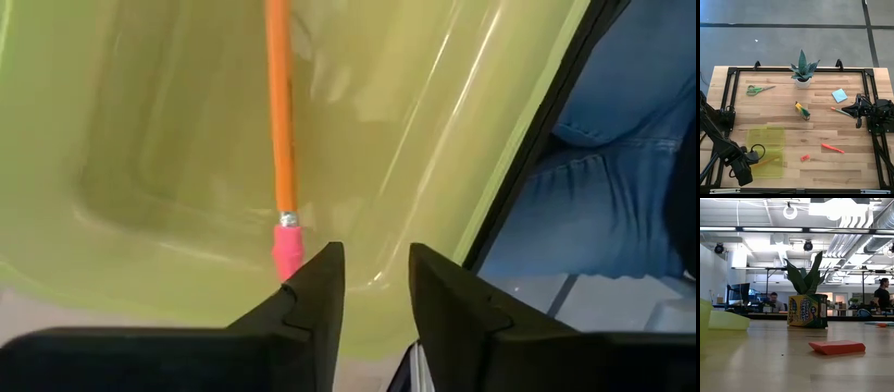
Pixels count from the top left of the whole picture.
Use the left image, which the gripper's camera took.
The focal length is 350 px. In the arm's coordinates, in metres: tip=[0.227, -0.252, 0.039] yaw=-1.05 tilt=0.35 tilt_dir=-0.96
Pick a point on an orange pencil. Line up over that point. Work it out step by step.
Orange pencil: pixel (281, 120)
Spot straight below the gripper: (328, 202)
Gap right in the picture ≈ -0.021 m
Gap up in the picture ≈ 0.040 m
Picture right, in the arm's axes = (cos(yaw), sin(yaw)) = (cos(-1.05), sin(-1.05)) = (0.498, -0.867)
Picture up, in the arm's axes = (-sin(yaw), cos(yaw)) = (0.867, 0.498)
Move = gap right · picture right + gap up · picture up = -0.021 · (0.498, -0.867) + 0.040 · (0.867, 0.498) = (0.024, 0.038) m
Target = tip + move = (0.227, -0.252) + (0.024, 0.038) = (0.251, -0.214) m
Distance to move = √(0.024² + 0.038²) = 0.045 m
Lined up to begin with (within 0.02 m)? 0.045 ≥ 0.02, so no
